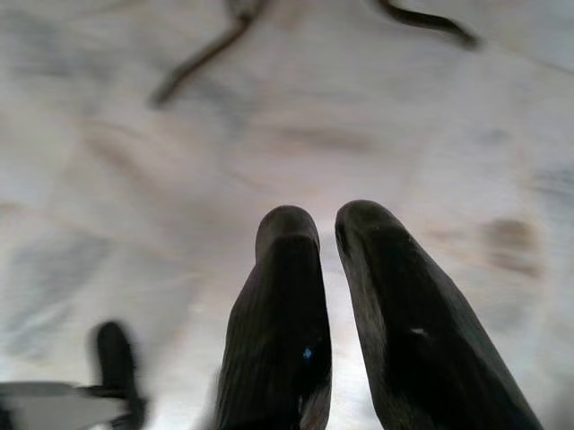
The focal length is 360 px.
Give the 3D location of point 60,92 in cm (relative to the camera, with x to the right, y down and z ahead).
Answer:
(-48.1, -25.0, 75.9)

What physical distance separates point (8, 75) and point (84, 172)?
293 mm

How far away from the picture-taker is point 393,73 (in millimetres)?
724

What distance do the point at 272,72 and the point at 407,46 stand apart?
27.9 cm

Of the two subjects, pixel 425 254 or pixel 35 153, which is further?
pixel 35 153

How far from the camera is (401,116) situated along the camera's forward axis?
2.319ft

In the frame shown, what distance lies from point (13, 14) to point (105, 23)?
21.1cm

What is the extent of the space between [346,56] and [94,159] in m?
0.549

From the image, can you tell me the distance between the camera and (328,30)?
0.746 meters

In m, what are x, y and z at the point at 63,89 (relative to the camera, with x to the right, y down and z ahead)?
(-0.475, -0.258, 0.759)

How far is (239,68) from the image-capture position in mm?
734

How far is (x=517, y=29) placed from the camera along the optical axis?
0.729 m

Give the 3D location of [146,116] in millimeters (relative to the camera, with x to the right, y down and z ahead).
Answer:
(-287, -191, 731)

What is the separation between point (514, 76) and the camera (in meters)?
0.713

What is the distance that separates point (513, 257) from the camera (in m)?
0.619

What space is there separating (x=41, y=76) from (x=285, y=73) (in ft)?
1.714

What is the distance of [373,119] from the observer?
0.709 m

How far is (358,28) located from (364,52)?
0.186 feet

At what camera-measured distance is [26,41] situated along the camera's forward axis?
2.575 feet
